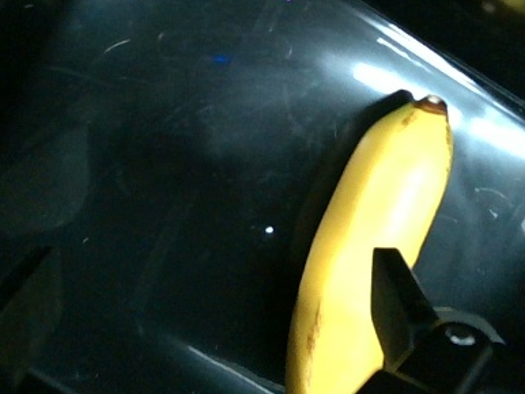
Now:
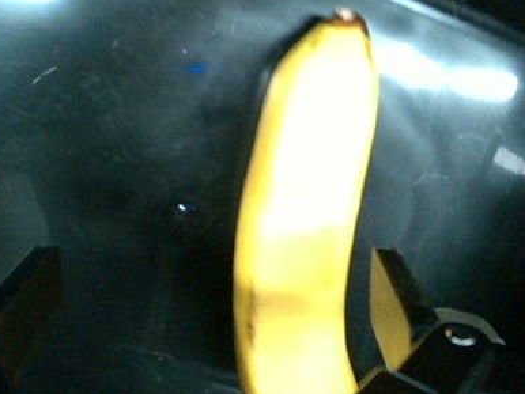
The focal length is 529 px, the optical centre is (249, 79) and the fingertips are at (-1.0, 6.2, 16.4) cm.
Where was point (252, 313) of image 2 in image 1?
[314, 329]
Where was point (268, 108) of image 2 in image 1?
[354, 162]
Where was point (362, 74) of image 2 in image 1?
[441, 155]
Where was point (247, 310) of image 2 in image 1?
[311, 326]
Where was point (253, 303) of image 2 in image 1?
[317, 321]
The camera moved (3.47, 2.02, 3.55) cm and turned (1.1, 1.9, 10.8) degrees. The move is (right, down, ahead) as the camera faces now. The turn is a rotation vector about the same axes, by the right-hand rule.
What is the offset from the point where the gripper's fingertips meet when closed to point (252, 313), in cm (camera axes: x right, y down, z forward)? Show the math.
Same point in image 1: (314, 329)
Lens distortion: small
Without the rotation = (314, 329) rotated by (-1.1, -1.9, -10.8) degrees = (344, 325)
Parallax in x = 344 - 252 = 92 px
Pixels from centre = 344 - 249 = 95 px
Depth = (focal length · move right - pixels from centre · move ahead) / parallax = (529 · 3.47 - 95 · 3.55) / 92 = (1835.63 - 337.25) / 92 = 1498.38 / 92 = 16.3 cm
Right of the camera = (x - centre x) · depth / focal length = (252 - 249) · 16.3 / 529 = 0.1 cm
Down from the camera = (y - centre y) · depth / focal length = (313 - 79) · 16.3 / 529 = 7.2 cm
Offset = (right, down, depth) - fingertips = (0.1, 7.2, 16.3) - (-1.0, 6.2, 16.4) = (1.1, 1.0, -0.1) cm
Between the fingers? maybe
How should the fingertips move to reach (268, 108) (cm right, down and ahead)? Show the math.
Same point in image 1: (354, 162)
Lens distortion: small
Without the rotation = (354, 162) rotated by (-1.1, -1.9, -10.8) degrees = (351, 152)
Parallax in x = 351 - 268 = 83 px
Pixels from centre = 351 - 249 = 102 px
Depth = (focal length · move right - pixels from centre · move ahead) / parallax = (529 · 3.47 - 102 · 3.55) / 83 = (1835.63 - 362.1) / 83 = 1473.53 / 83 = 17.8 cm
Right of the camera = (x - centre x) · depth / focal length = (268 - 249) · 17.8 / 529 = 0.6 cm
Down from the camera = (y - centre y) · depth / focal length = (108 - 79) · 17.8 / 529 = 1.0 cm
Offset = (right, down, depth) - fingertips = (0.6, 1.0, 17.8) - (-1.0, 6.2, 16.4) = (1.6, -5.2, 1.4) cm
Between the fingers? no
